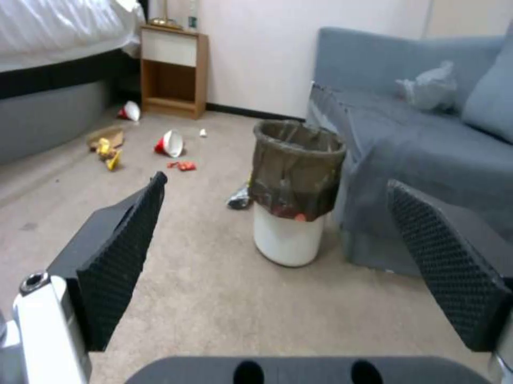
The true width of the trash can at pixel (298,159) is 8.6 inches.
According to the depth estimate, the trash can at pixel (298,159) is 23.1 inches from the camera.
